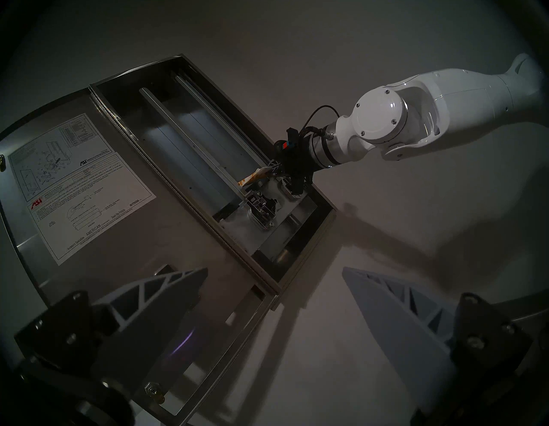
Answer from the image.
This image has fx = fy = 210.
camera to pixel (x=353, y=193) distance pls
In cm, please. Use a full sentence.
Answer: Pixel (x=353, y=193) appears at a camera distance of 72.4 centimetres.
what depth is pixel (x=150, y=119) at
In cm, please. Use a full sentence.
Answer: From the look of it, pixel (x=150, y=119) is 54.9 centimetres from the camera.
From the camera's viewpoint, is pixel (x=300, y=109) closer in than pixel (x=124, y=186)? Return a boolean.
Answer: False
